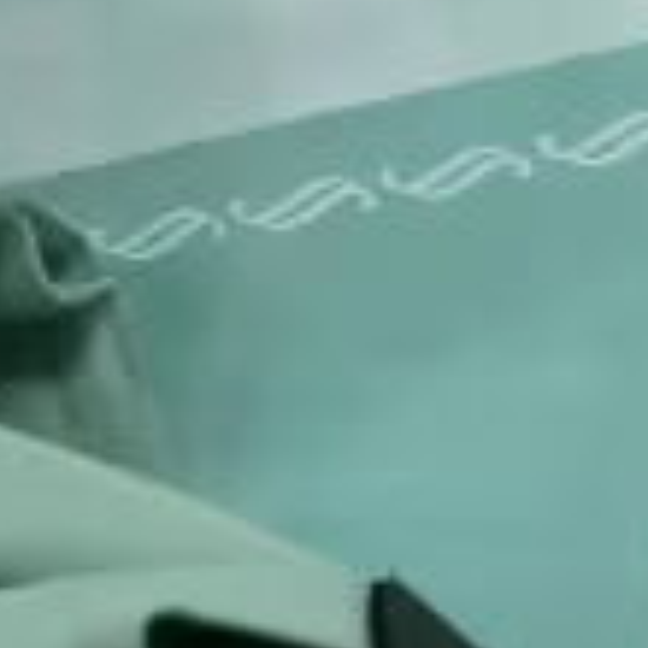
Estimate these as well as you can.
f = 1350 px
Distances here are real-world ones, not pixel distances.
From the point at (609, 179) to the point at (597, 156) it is 0.6 cm.
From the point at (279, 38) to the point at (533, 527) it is 12.4 cm.
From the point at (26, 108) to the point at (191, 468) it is 9.4 cm.
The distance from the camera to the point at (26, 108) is 32.3 cm.
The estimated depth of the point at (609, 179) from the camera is 29.2 cm.
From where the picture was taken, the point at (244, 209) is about 31.1 cm away.
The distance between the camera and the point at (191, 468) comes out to 31.6 cm.
